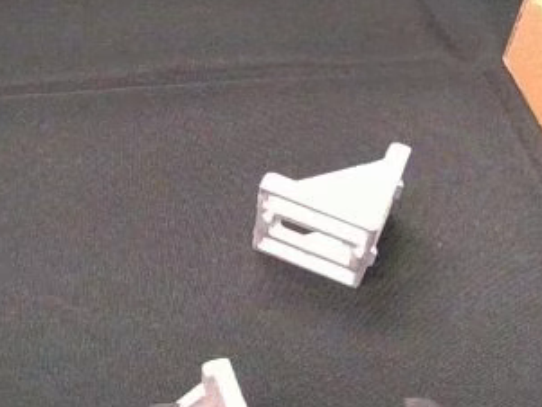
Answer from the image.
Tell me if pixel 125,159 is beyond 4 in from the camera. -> yes
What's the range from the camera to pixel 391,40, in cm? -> approx. 33.9 cm
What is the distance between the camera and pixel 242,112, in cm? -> approx. 29.7 cm
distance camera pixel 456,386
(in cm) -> approx. 22.3 cm
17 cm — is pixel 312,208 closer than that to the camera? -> no
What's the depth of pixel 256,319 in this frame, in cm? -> approx. 23.3 cm
